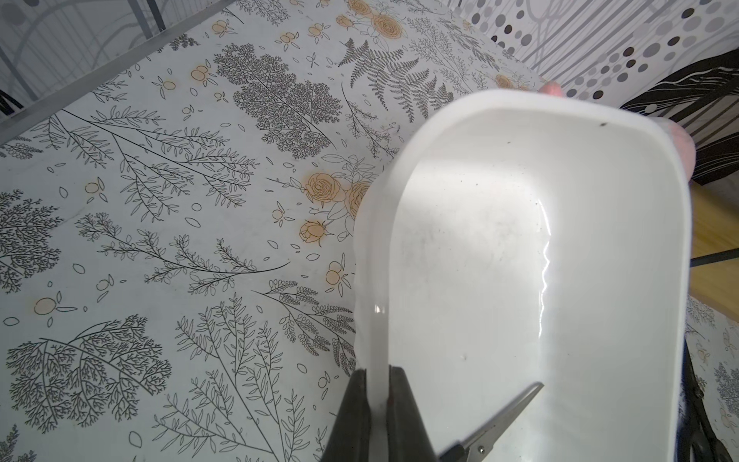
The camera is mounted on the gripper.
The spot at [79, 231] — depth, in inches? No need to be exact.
6 inches
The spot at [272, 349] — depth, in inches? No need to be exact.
7 inches
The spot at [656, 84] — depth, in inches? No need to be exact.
14 inches
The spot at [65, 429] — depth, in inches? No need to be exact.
5 inches
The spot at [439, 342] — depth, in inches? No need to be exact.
6 inches
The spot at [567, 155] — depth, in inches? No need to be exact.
5 inches
